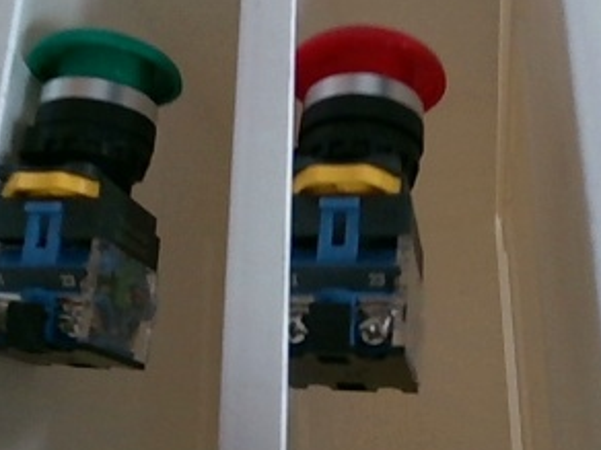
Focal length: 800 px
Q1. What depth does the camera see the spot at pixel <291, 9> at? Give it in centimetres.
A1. 16.7 centimetres

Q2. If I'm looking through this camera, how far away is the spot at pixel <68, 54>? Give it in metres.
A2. 0.184 metres

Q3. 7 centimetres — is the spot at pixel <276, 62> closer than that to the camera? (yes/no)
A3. No

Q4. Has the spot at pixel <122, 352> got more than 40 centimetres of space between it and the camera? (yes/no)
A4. No

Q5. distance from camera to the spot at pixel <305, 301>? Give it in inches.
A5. 6.1 inches

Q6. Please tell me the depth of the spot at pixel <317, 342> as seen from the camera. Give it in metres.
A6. 0.153 metres

